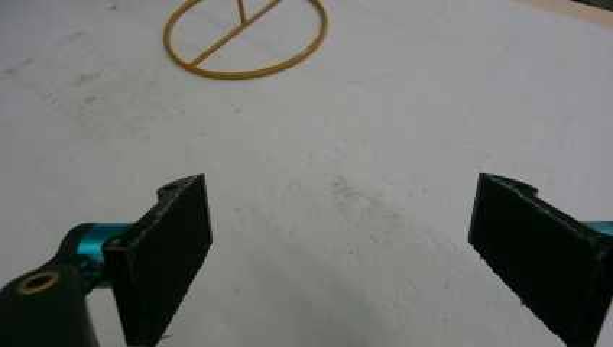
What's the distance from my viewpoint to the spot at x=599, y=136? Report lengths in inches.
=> Around 8.6 inches.
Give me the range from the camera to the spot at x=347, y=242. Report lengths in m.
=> Around 0.184 metres.
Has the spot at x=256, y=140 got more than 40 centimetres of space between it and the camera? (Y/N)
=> N.
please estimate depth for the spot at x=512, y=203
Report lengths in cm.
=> Around 8.3 centimetres.
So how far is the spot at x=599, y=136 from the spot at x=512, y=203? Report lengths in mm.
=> Around 206 millimetres.
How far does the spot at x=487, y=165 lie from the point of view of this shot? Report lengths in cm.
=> Around 20.9 centimetres.
